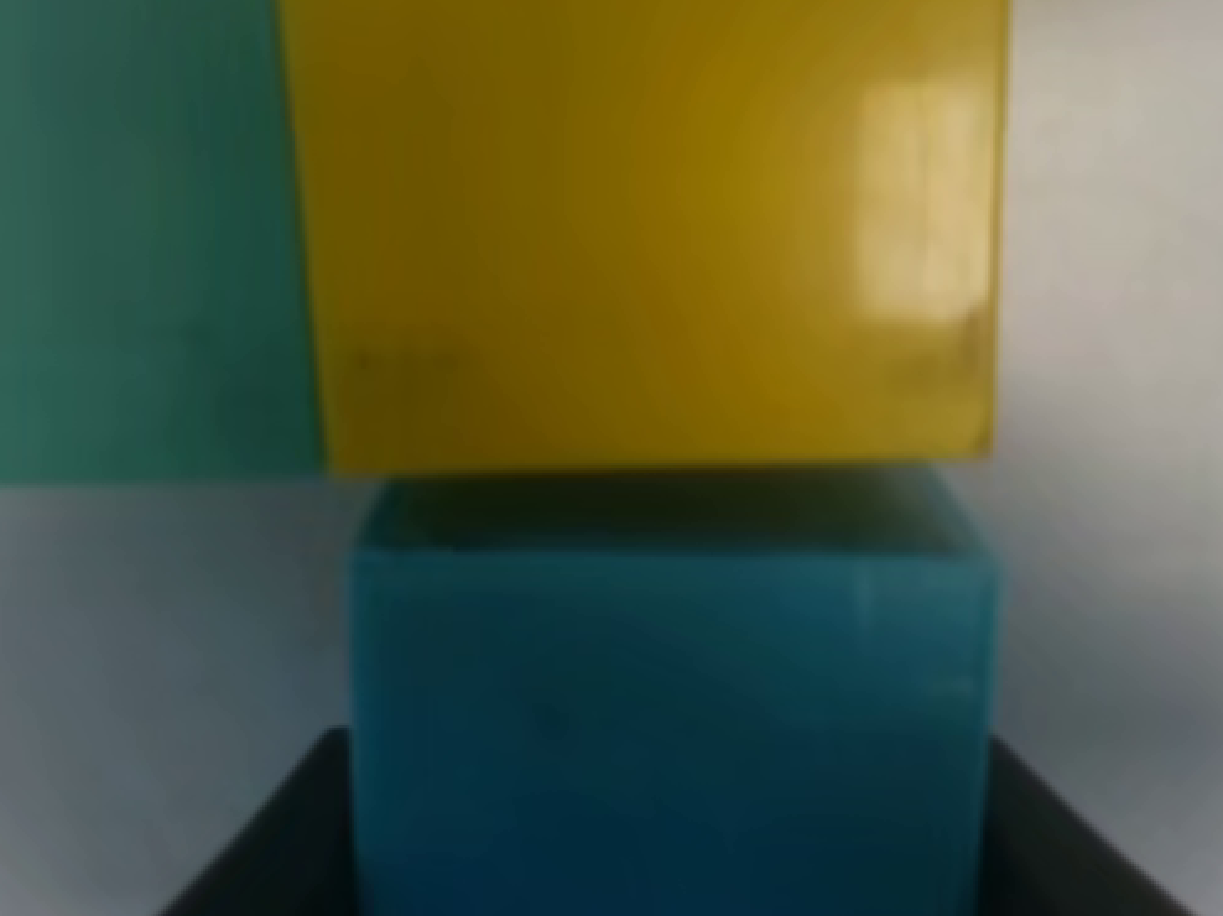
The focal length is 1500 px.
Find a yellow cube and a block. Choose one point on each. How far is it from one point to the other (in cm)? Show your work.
Yellow cube: pixel (647, 80), depth ≈ 7.9 cm
Block: pixel (674, 711), depth ≈ 9.2 cm
Offset in the image plane ≈ 3.6 cm
Depth offset = 9.2 - 7.9 = 1.3 cm
Total distance = sqrt(offset in the image plane^2 + depth offset^2) = sqrt(3.6^2 + 1.3^2) = 3.8 cm
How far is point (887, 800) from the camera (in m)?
0.093
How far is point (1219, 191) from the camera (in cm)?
12.8
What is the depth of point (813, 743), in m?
0.092
